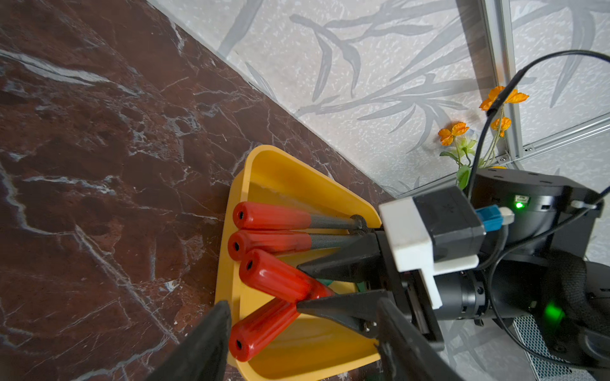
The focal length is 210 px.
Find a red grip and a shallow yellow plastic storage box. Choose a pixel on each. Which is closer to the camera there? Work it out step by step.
Red grip: at (255, 216), depth ~ 19.7 cm
Shallow yellow plastic storage box: at (316, 350), depth ~ 27.6 cm
Comparison: 19.7 < 27.6
Closer to the camera: red grip
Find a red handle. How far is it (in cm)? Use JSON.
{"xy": [265, 273], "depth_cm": 15.5}
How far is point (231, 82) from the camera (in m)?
0.389
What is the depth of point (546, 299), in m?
0.169
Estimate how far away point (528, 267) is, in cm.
18.4
